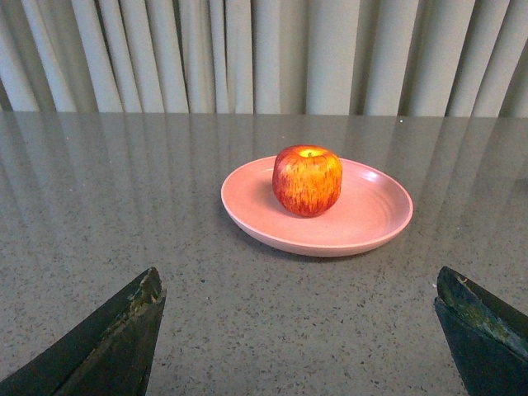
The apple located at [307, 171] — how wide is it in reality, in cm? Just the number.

6.7

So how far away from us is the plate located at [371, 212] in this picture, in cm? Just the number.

34.7

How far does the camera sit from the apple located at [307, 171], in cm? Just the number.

30.5

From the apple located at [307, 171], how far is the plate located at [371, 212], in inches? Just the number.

3.7

